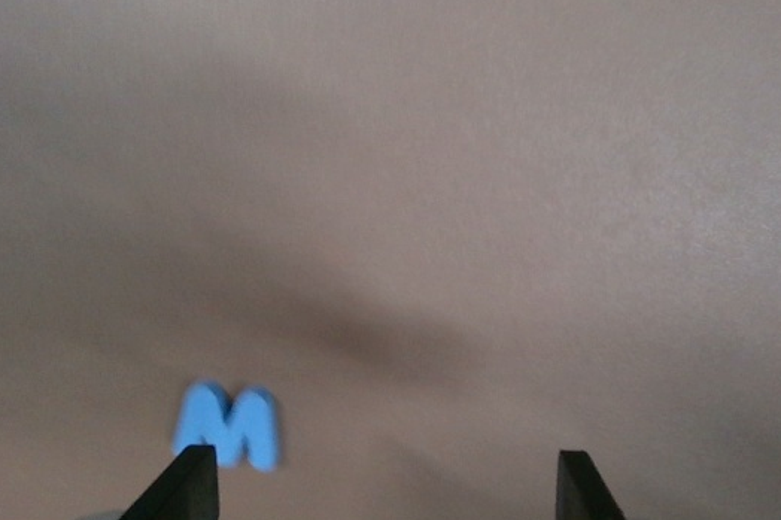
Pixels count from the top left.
**Question:** What forward advance puts the fingertips level with the blue letter? Measure in meters. Round it. Leave out the unit.
**Answer:** 0.06

**Question:** Is the blue letter sitting left or right of the fingertips?
**Answer:** left

